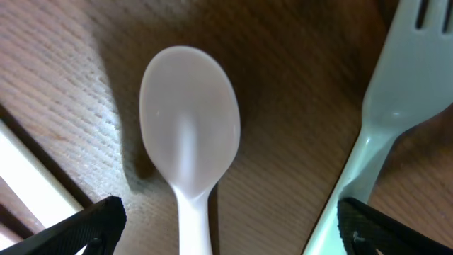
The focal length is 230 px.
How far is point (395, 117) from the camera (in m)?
0.08
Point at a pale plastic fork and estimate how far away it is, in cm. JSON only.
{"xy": [409, 91], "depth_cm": 6.9}
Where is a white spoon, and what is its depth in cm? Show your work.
Position in the image: (189, 110)
Opposite edges: (146, 150), (236, 150)
Size in the image = 236 - 146 = 90 px
Physical size ≈ 3.5 cm
Depth = focal length × physical size / size in the image = 230 × 3.5 / 90 = 8.9 cm
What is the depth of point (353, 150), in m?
0.09
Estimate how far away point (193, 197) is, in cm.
9.7
